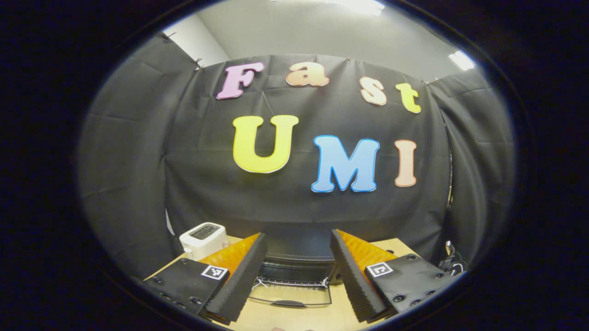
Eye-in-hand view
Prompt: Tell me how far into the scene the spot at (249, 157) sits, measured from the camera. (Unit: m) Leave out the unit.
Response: 0.726

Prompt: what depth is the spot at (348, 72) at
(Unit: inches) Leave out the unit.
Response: 27.1

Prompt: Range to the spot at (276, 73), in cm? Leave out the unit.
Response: 71.6

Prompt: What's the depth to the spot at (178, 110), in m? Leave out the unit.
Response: 0.707

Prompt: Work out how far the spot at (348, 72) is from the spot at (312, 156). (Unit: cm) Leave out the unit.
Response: 66.2

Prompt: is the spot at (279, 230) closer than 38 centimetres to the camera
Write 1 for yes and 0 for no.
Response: 0

